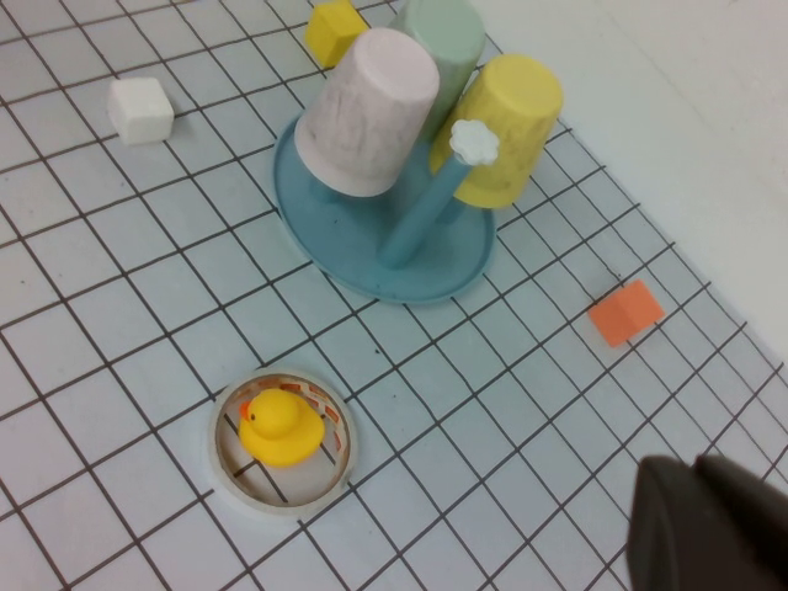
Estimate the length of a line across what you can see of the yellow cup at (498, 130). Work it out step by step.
Real size ~ 6.6 cm
Opposite edges: (455, 109), (541, 152)
Apparent size = sqrt((541 - 455)**2 + (152 - 109)**2) = 96 px
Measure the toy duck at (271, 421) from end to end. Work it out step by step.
Real size ~ 5.0 cm
Opposite edges: (250, 400), (307, 457)
Apparent size = sqrt((307 - 250)**2 + (457 - 400)**2) = 81 px
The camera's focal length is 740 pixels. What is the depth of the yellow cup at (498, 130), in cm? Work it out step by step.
Depth = focal length * real size / apparent size = 740 * 6.6 / 96 = 50.9 cm
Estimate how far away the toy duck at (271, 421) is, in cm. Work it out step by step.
Depth = focal length * real size / apparent size = 740 * 5.0 / 81 = 45.7 cm
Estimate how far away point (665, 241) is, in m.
0.704
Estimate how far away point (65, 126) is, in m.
0.508
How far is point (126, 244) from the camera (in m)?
0.486
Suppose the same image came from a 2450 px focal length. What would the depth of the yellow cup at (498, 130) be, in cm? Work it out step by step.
Depth = focal length * real size / apparent size = 2450 * 6.6 / 96 = 168.4 cm
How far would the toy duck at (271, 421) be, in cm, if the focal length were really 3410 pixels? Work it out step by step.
Depth = focal length * real size / apparent size = 3410 * 5.0 / 81 = 210.5 cm
